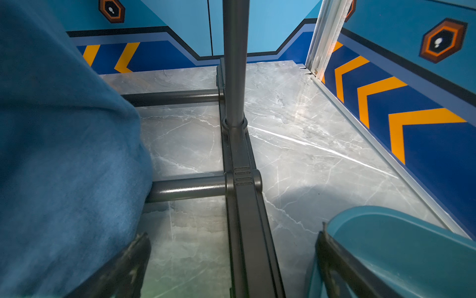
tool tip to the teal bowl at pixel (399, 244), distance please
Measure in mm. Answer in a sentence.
Measured at the fingertips, my distance to the teal bowl at pixel (399, 244) is 122 mm.
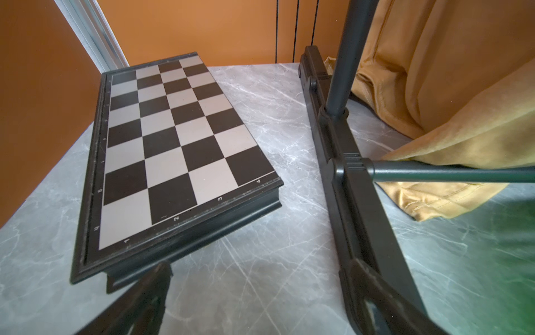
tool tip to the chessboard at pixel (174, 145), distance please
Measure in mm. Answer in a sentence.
Measured at the fingertips, my distance to the chessboard at pixel (174, 145) is 152 mm.
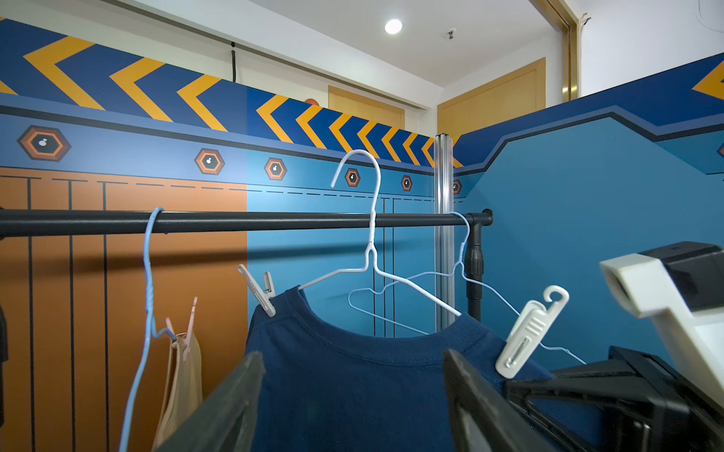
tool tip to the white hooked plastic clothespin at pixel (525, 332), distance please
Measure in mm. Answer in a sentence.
Measured at the fingertips, my distance to the white hooked plastic clothespin at pixel (525, 332) is 166 mm.
